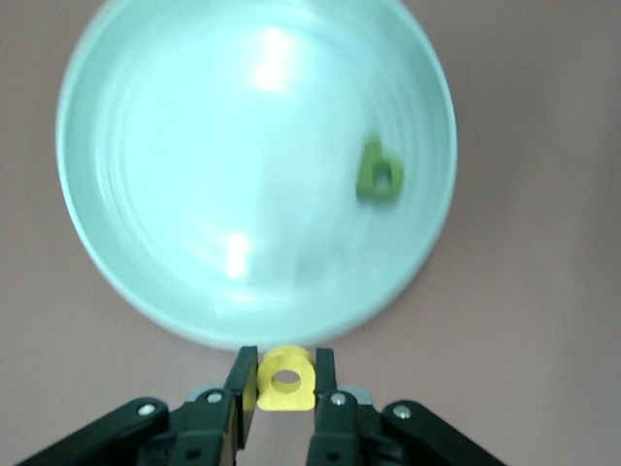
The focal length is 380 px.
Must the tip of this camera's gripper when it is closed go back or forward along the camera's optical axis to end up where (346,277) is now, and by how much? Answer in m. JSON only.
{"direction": "forward", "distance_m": 0.041}

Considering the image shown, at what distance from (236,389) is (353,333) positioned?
4.09 inches

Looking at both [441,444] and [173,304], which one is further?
[173,304]

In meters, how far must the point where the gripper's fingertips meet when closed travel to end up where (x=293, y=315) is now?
0.041

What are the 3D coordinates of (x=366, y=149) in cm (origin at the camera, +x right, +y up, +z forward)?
(2.9, 4.6, 20.3)

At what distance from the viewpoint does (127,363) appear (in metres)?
0.220

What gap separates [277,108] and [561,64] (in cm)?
15.8

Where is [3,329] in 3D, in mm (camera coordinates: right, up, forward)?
(-183, -56, 220)

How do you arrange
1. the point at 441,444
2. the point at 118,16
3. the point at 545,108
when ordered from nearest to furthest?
the point at 441,444 → the point at 118,16 → the point at 545,108

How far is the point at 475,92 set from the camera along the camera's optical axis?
20.7 centimetres

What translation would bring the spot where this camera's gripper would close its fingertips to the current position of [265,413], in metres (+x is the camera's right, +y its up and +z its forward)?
(-0.017, -0.046, 0.057)

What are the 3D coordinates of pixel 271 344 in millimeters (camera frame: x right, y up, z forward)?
(-21, -56, 192)

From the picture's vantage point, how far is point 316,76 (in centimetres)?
20.1

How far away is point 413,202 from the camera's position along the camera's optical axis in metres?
0.200

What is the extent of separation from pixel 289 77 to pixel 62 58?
0.130 meters

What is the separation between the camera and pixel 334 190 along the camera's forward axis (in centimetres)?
20.6

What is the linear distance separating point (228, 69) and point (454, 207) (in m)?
0.146

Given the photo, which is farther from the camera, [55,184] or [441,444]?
[55,184]

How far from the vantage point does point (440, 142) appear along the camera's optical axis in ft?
0.630

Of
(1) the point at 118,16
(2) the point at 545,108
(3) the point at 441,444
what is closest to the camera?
(3) the point at 441,444

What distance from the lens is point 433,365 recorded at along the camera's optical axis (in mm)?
217

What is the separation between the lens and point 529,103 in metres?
0.207

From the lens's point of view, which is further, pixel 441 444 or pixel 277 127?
pixel 277 127

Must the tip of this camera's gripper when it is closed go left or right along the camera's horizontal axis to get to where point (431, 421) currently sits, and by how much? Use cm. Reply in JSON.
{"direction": "right", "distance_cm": 4.4}

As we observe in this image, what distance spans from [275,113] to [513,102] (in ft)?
0.434

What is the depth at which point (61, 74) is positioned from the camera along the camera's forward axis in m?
0.210

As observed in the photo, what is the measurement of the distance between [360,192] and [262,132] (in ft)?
0.205
